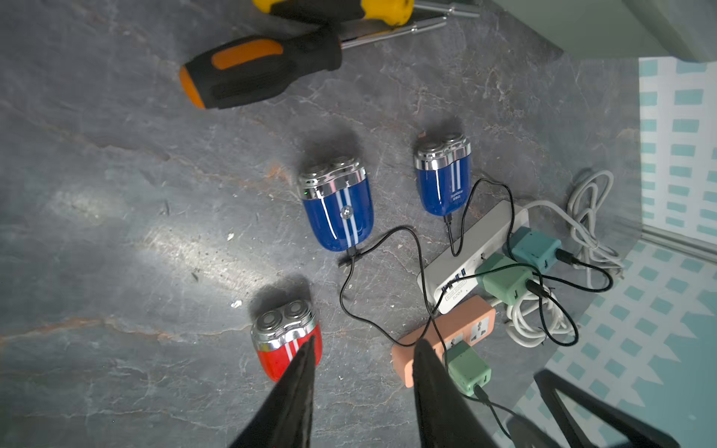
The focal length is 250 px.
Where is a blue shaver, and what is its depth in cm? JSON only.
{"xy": [334, 184], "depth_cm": 18.5}
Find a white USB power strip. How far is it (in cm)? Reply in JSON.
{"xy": [484, 238], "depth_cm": 30.1}
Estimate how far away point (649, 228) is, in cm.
66.8
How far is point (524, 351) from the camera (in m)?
0.543
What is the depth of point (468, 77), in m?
0.243
